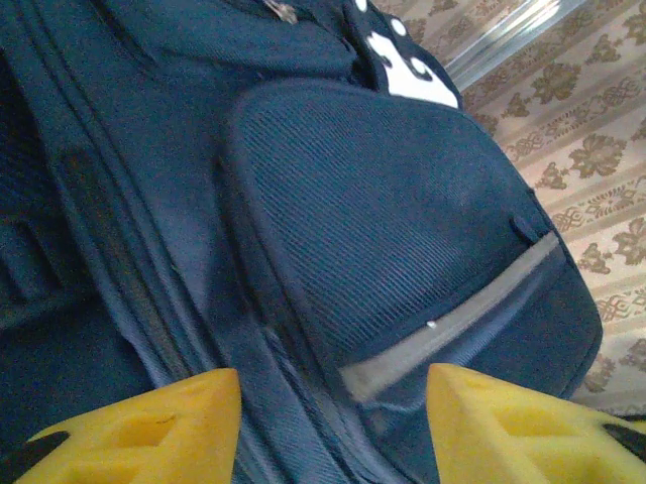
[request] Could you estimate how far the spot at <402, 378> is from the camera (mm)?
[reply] Estimated at 124 millimeters.
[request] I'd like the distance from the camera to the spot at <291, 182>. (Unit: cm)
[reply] That's 12.9 centimeters.
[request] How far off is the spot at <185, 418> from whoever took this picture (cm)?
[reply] Looks like 6.8 centimeters.
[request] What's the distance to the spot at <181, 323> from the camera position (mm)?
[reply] Close to 110 millimeters.
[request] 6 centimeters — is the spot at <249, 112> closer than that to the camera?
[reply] no
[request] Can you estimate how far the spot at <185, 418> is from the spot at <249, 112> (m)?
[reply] Approximately 0.093 meters.
